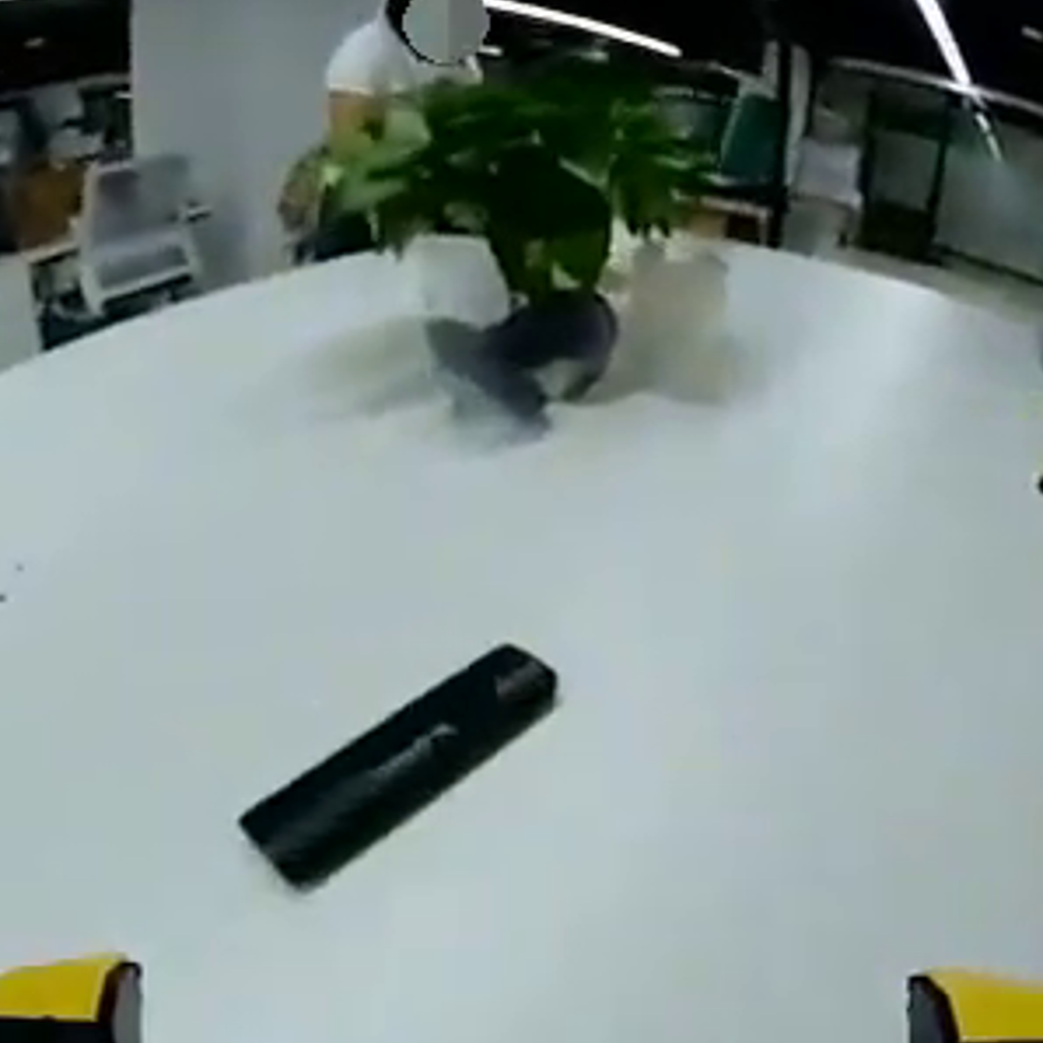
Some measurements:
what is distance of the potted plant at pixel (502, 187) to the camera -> I'd say 55.6 centimeters.
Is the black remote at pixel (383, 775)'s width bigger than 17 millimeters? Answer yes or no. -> Yes.
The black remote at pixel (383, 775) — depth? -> I'd estimate 28.4 centimeters.
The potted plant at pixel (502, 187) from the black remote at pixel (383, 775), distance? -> I'd say 50.2 centimeters.
